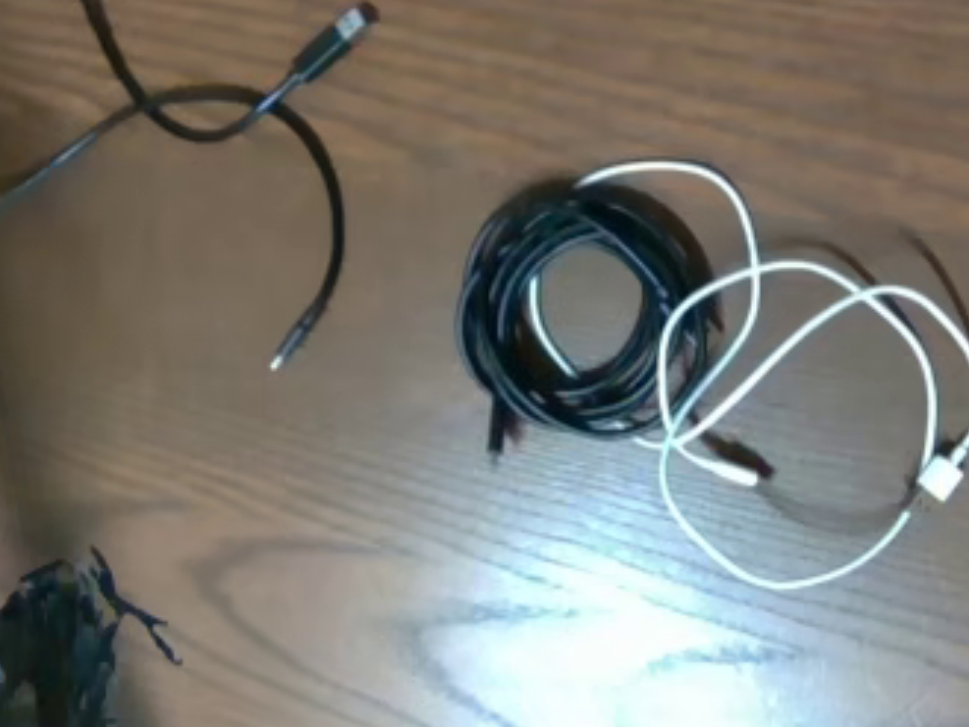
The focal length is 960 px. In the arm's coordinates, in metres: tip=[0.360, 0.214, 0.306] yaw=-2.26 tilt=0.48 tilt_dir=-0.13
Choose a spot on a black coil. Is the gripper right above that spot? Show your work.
Black coil: pixel (599, 398)
Spot straight below the gripper: (765, 384)
Offset right in the image ≈ -0.069 m
Offset up in the image ≈ -0.008 m
Image right, in the arm's axes = (cos(yaw), sin(yaw)) = (cos(-2.26), sin(-2.26)) = (-0.636, -0.772)
Image up, in the arm's axes = (-sin(yaw), cos(yaw)) = (0.772, -0.636)
Move = offset right × image right + offset up × image up = -0.069 × (-0.636, -0.772) + (-0.008) × (0.772, -0.636) = (0.038, 0.058) m
Goal = tip + move = (0.360, 0.214) + (0.038, 0.058) = (0.398, 0.272) m
Length of the move = √(0.038² + 0.058²) = 0.069 m
Lined up (within 0.02 m)? 0.069 ≥ 0.02, so no
